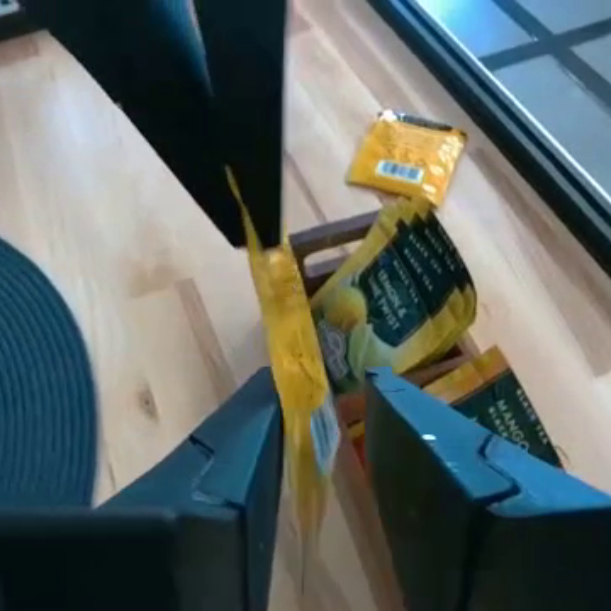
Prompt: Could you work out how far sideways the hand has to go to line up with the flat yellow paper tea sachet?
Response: Left: 0.8 centimetres.

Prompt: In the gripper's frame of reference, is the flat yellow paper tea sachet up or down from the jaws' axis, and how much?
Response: Up: 0.9 centimetres.

